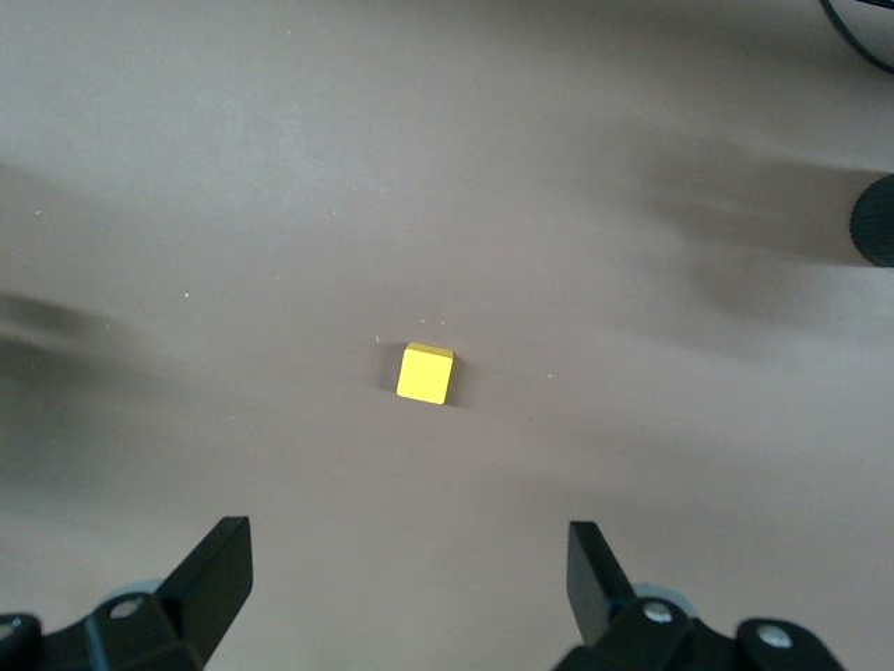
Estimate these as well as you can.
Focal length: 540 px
Query: If the hand keeps moving straight where it points, how far until the fingertips are level with the yellow block?
(A) 15.2 inches
(B) 21.6 inches
Result: (A) 15.2 inches
